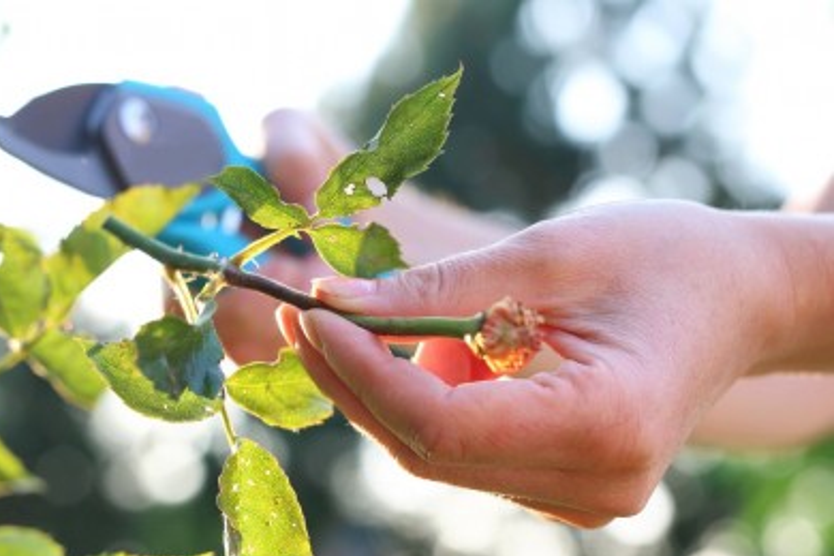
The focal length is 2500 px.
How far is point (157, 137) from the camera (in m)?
0.92
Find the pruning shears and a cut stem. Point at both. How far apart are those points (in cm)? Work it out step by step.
Pruning shears: at (133, 150), depth: about 89.7 cm
Cut stem: at (480, 332), depth: about 62.0 cm
Difference in the image plane: about 12.9 cm
Depth difference = 89.7 - 62.0 = 27.7 cm
Distance = sqrt(difference in the image plane^2 + depth difference^2) = sqrt(12.9^2 + 27.7^2) = 30.6 cm
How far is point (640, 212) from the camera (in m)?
0.75
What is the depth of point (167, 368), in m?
0.60
